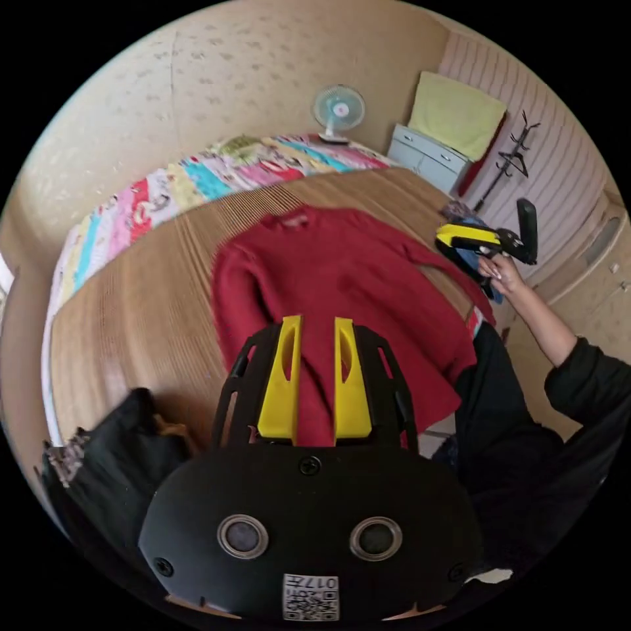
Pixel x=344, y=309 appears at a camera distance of 35.9 cm.
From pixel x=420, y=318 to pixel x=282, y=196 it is 61.8 cm.
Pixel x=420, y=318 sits 38.9 cm from the camera.
